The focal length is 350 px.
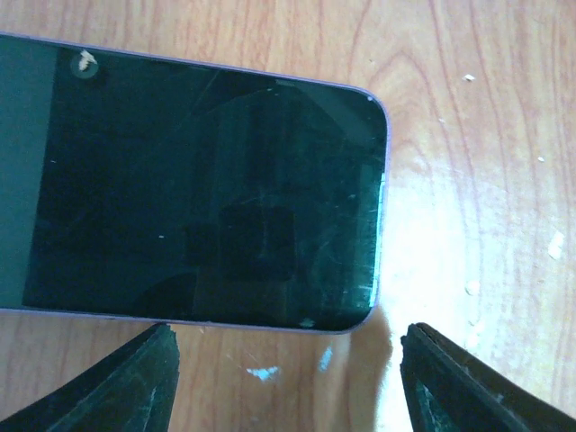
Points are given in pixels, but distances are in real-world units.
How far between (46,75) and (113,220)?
0.142 ft

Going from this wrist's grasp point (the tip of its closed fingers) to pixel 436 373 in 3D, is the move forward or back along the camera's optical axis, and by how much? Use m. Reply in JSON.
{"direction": "back", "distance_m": 0.021}

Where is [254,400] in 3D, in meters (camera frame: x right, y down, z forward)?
(-0.009, 0.052, 0.099)

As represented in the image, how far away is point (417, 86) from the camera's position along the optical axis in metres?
0.112

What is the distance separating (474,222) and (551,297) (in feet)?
0.113

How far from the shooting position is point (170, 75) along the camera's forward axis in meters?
0.096

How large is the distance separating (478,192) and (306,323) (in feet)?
0.225

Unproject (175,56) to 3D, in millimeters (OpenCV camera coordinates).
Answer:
(-33, -48, 105)

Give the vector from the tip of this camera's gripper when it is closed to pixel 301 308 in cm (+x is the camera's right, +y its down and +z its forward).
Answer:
(0.3, -1.0, 0.1)

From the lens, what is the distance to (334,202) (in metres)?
0.099

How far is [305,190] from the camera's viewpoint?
0.323ft

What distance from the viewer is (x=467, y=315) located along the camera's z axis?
10.7cm

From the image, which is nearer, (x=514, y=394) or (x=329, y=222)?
(x=514, y=394)

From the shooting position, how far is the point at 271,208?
9.7cm

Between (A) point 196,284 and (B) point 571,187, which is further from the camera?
(B) point 571,187

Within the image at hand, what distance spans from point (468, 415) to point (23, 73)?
0.129m

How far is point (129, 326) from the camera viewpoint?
97mm

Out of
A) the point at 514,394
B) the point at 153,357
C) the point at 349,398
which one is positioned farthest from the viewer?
the point at 349,398

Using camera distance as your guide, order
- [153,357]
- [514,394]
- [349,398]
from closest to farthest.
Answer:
[514,394] < [153,357] < [349,398]

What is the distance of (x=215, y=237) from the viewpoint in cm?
9.4

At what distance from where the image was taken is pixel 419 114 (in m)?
0.112

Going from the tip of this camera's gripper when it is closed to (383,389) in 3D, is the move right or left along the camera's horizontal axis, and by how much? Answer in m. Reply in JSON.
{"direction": "right", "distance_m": 0.028}

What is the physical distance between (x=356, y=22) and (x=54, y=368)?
0.136 meters

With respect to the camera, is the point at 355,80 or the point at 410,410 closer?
the point at 410,410

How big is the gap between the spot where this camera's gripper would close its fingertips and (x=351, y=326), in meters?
0.019

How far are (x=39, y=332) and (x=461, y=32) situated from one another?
0.517 feet

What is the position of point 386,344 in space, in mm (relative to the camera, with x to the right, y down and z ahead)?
(30, 38, 104)
